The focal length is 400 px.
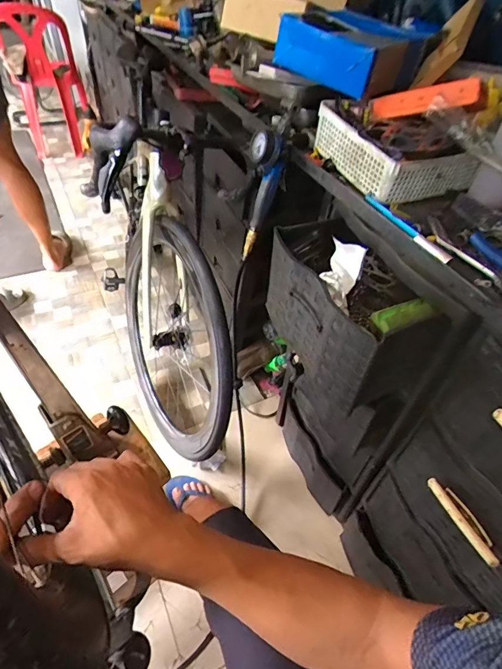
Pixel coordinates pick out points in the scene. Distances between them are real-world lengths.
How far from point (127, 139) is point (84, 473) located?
1.869 feet

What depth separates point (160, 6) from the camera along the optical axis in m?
1.377

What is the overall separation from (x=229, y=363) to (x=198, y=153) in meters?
0.697

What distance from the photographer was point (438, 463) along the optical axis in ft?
2.126

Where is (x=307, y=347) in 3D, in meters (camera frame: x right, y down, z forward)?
(0.096, 0.022, 0.673)

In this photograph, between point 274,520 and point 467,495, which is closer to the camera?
point 467,495

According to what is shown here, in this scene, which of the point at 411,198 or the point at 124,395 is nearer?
the point at 411,198

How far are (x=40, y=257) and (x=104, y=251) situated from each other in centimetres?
25.9

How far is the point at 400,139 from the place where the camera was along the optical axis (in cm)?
61.1

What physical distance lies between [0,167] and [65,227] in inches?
24.04

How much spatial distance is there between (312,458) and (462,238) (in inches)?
26.17

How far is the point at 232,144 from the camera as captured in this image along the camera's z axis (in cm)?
102.8

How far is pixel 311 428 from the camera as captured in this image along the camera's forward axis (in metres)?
1.024

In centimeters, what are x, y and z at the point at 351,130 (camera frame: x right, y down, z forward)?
(16.6, -33.6, 65.9)

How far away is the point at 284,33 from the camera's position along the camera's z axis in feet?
2.361

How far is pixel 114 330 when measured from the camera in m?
1.426

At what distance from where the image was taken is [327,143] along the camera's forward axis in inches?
28.74

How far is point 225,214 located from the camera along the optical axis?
3.836 ft

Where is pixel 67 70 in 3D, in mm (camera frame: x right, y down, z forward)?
(-1027, -1482, 2241)

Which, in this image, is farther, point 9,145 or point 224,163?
point 9,145

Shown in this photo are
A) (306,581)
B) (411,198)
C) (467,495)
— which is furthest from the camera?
(411,198)

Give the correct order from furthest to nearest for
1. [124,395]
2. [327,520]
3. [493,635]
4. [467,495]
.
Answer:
[124,395] > [327,520] > [467,495] > [493,635]

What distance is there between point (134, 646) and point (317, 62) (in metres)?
0.902
